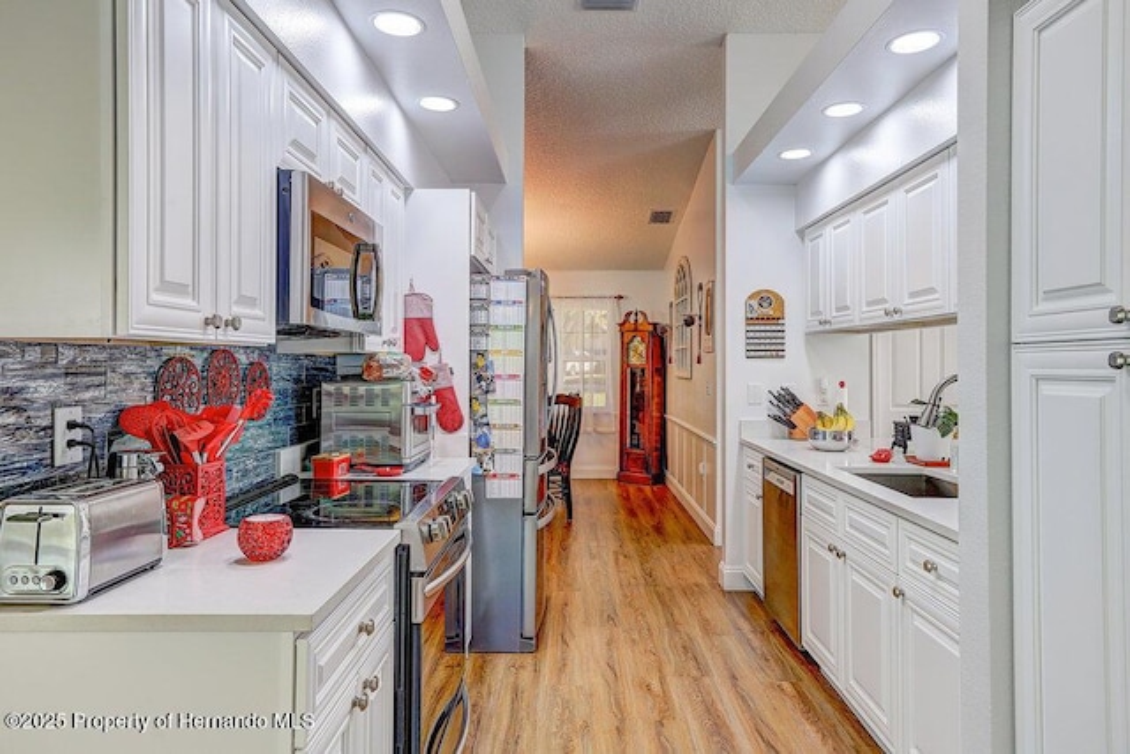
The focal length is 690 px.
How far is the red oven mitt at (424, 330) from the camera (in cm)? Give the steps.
Edge pixels: (421, 292), (421, 362)
Real span ≈ 30.3 cm
Span in the image = 362 − 292 = 70 px
Depth = focal length × real span / span in the image = 690 × 30.3 / 70 = 298.7 cm
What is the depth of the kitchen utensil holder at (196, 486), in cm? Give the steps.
Edge pixels: (204, 462), (204, 538)
Real span ≈ 17.1 cm
Span in the image = 538 − 462 = 76 px
Depth = focal length × real span / span in the image = 690 × 17.1 / 76 = 155.3 cm
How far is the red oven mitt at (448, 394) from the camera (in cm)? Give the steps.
Edge pixels: (440, 362), (452, 434)
Real span ≈ 31.6 cm
Span in the image = √((452 − 440)² + (434 − 362)²) = 73 px
Depth = focal length × real span / span in the image = 690 × 31.6 / 73 = 298.7 cm
